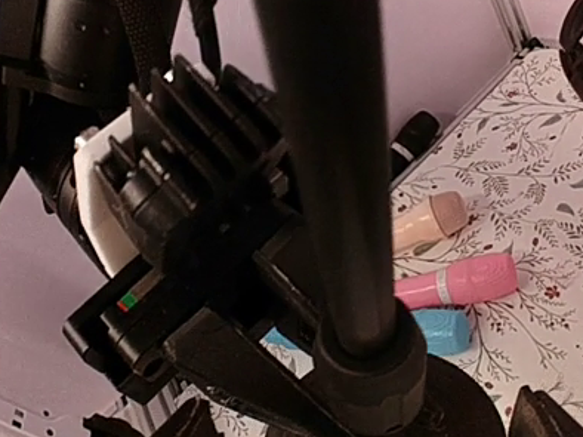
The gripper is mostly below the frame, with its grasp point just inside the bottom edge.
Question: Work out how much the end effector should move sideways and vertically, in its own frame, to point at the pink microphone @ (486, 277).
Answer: 11.4 centimetres to the right / 18.9 centimetres down.

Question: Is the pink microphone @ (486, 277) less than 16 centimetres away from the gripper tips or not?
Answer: Nope.

